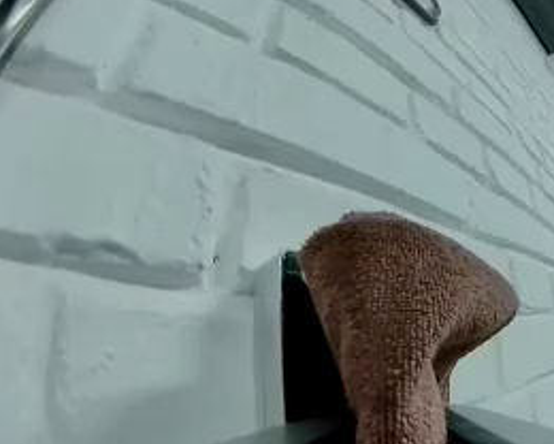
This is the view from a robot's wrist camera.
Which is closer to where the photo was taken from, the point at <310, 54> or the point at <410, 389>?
Looks like the point at <410, 389>.
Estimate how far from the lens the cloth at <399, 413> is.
Its depth is about 6.3 centimetres.
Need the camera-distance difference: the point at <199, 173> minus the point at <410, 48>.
Depth difference is -14.0 centimetres.
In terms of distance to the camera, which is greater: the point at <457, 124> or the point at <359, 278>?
The point at <457, 124>.
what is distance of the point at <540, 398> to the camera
The point at <540, 398> sits about 19.4 centimetres away.
